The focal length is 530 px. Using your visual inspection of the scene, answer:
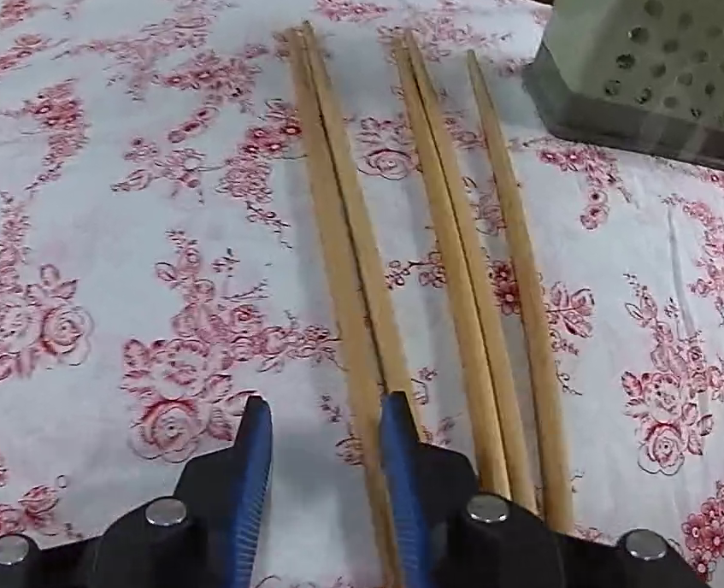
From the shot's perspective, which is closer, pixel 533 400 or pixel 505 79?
pixel 533 400

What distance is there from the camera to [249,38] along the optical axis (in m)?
0.223

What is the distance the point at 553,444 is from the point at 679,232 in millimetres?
124

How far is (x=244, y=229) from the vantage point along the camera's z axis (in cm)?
16.5

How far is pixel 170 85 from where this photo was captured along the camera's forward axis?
0.658 ft

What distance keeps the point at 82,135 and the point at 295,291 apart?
111 millimetres

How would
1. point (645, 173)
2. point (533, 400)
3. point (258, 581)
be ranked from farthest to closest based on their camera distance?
point (645, 173) > point (533, 400) > point (258, 581)

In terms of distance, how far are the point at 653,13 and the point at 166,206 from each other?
19.8 centimetres

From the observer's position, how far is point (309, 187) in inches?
7.00

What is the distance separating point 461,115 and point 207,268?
0.128 m

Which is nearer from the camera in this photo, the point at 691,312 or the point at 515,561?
the point at 515,561

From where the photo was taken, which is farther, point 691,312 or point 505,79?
point 505,79

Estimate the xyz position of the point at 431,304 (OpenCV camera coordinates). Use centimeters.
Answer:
(2.1, 0.3, 16.0)

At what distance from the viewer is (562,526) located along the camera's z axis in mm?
124

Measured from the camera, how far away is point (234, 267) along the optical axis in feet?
0.512

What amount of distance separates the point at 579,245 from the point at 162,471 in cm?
15.6

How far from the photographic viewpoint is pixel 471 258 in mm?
166

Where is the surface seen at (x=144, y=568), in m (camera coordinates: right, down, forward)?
(-0.030, 0.040, 0.063)

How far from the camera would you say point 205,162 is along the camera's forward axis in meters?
0.179

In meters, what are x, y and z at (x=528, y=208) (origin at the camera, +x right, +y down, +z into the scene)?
(0.063, -0.032, 0.190)

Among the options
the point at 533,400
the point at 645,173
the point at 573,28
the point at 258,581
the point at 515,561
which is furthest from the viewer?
the point at 645,173

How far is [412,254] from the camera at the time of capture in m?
0.169

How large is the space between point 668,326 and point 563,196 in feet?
0.214
